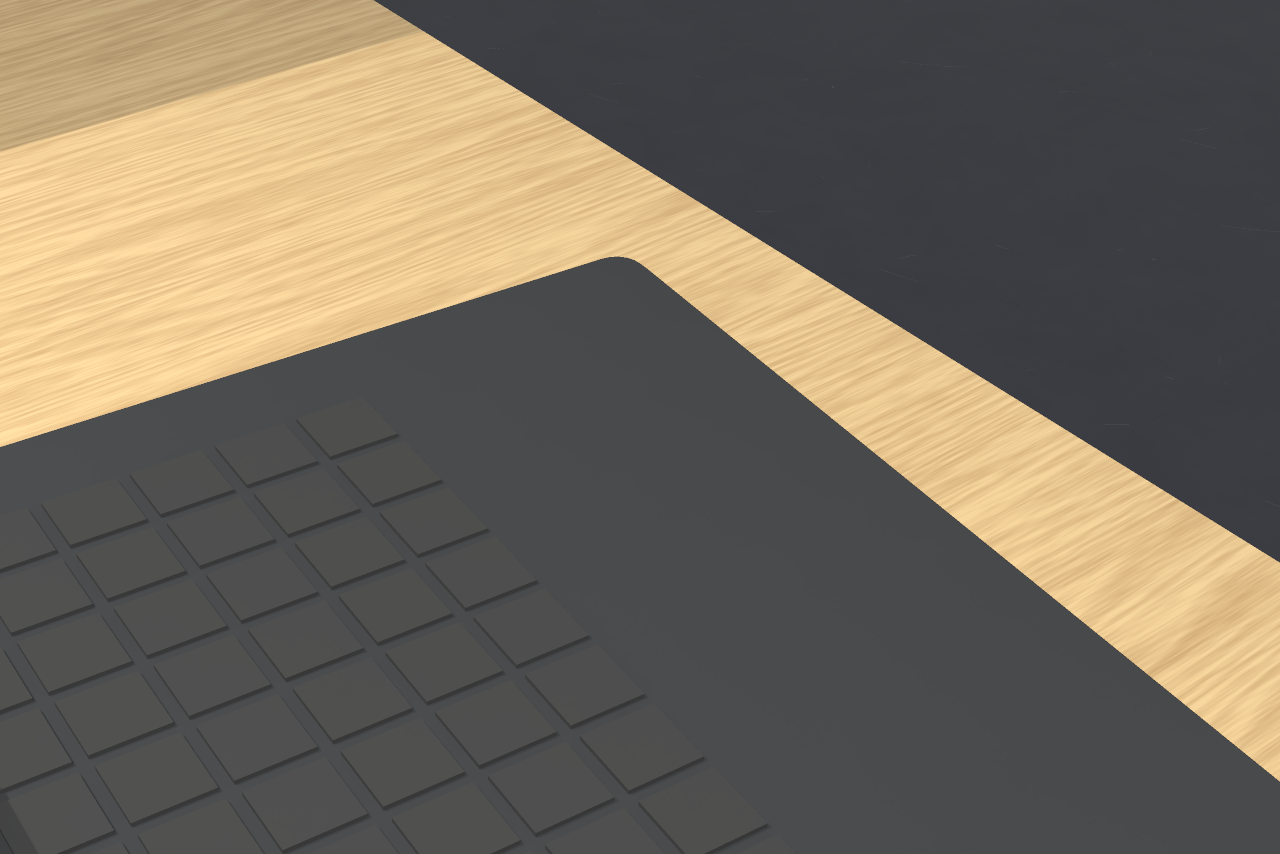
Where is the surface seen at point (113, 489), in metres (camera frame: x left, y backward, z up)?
(0.108, -0.431, -0.013)

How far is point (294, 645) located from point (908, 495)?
0.433 ft

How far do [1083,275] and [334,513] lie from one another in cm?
138.1

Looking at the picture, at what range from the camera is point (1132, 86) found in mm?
2020

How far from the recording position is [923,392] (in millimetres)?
497

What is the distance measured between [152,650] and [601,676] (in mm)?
84

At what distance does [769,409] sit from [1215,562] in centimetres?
10.1

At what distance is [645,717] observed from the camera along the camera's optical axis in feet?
1.253

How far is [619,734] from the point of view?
37.8cm

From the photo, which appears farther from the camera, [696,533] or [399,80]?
[399,80]

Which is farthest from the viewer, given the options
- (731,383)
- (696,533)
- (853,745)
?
(731,383)

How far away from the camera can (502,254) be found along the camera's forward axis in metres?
0.541

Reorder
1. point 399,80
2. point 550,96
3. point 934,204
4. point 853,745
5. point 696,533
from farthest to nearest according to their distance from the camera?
point 550,96 → point 934,204 → point 399,80 → point 696,533 → point 853,745

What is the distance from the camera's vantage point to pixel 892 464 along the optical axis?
47.3 centimetres

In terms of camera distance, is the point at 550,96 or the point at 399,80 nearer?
the point at 399,80

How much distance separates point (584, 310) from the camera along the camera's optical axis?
49.4cm

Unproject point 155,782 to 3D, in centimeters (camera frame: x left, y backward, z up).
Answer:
(8.4, -36.5, -6.2)

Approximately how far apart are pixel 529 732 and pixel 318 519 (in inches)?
2.95

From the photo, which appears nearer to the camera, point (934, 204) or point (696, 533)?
point (696, 533)

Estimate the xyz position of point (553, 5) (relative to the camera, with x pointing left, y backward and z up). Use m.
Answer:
(0.087, -2.125, 0.425)

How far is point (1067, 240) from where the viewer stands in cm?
177.8

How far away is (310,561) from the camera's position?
41.5 centimetres

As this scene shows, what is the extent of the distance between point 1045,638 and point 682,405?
10.1 centimetres
